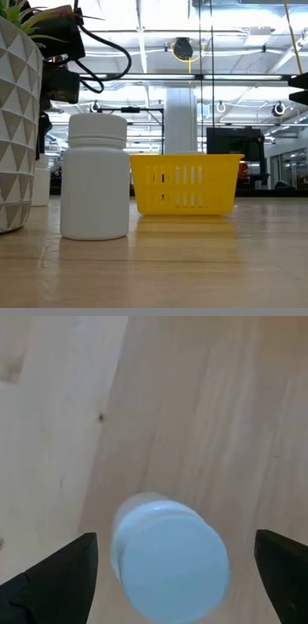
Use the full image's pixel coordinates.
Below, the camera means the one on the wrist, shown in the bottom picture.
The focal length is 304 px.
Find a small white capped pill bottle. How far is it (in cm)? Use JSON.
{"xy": [170, 559], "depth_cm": 9.6}
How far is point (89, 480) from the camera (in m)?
0.163
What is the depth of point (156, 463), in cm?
16.7
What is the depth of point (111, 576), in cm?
16.7
